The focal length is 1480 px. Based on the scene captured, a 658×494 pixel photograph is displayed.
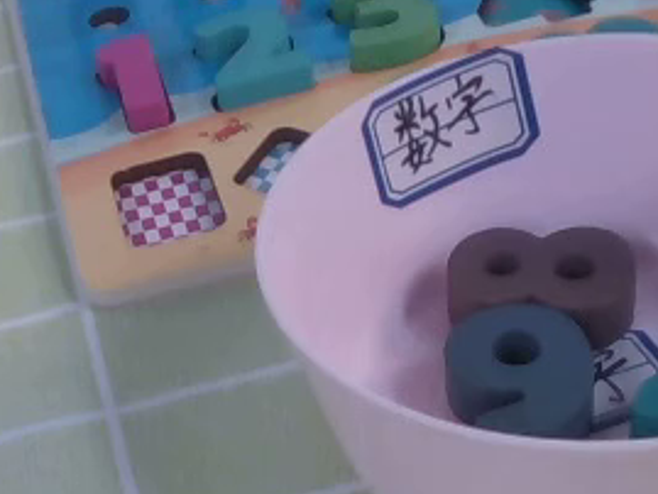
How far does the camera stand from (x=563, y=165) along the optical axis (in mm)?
341

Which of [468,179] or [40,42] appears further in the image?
[40,42]

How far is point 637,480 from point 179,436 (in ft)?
0.368

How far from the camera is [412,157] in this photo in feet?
1.095

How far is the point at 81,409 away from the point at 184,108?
0.110 m

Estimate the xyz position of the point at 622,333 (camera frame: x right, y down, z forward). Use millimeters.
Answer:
(62, 19, 324)

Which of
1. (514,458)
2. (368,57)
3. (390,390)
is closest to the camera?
(514,458)

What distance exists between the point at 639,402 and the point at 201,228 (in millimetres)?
125

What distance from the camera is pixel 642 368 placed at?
1.048 feet

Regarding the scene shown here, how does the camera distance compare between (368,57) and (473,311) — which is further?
(368,57)

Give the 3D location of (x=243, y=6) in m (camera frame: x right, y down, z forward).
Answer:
(-0.026, -0.072, 0.455)

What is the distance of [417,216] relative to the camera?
33.6 cm

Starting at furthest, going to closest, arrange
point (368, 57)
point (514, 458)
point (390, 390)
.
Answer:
point (368, 57) > point (390, 390) > point (514, 458)

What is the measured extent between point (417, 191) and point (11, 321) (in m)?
0.106

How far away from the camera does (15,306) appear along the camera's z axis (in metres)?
0.367

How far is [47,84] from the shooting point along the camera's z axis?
435 mm

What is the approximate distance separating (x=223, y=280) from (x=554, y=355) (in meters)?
0.092

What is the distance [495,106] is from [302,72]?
87 mm

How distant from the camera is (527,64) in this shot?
1.098 feet

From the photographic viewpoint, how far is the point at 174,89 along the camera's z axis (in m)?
0.423

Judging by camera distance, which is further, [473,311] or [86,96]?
[86,96]

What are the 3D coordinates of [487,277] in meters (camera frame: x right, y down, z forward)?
(0.034, 0.007, 0.327)

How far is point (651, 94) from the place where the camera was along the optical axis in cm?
33.2
